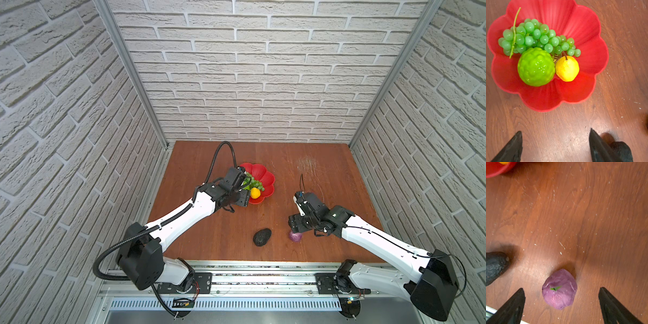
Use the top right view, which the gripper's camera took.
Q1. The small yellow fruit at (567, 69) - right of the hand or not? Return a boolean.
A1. true

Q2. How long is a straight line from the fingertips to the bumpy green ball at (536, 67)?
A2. 11.7 centimetres

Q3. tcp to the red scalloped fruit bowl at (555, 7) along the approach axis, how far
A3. 23.6 centimetres

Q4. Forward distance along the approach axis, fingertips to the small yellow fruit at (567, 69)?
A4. 12.8 centimetres

